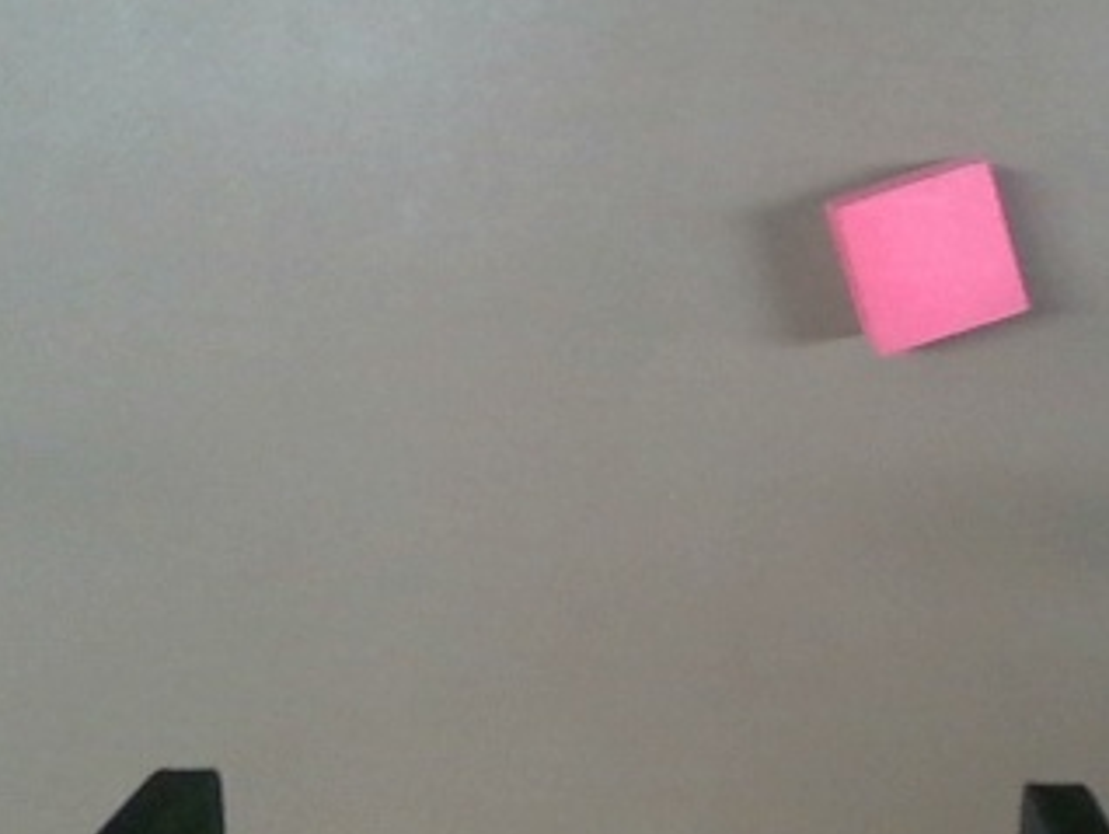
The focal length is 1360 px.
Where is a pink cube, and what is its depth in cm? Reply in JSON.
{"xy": [925, 246], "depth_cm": 50.7}
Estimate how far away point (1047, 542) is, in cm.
58.4
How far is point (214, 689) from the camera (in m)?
0.603
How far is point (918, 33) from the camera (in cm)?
55.2
